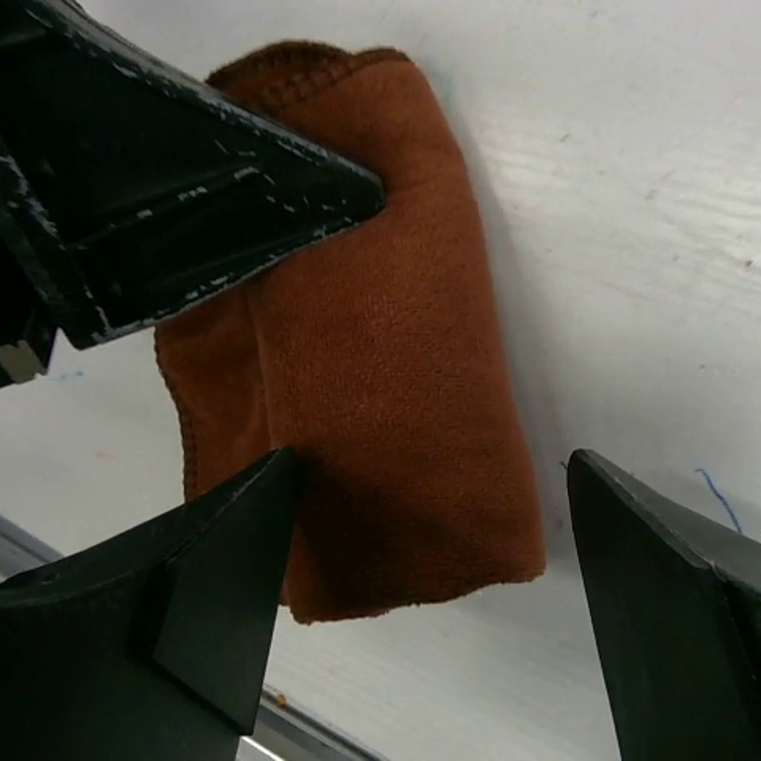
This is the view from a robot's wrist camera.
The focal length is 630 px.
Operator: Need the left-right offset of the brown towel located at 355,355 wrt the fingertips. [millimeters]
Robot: 20 millimeters left.
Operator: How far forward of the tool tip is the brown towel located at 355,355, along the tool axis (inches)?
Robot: 1.2 inches.
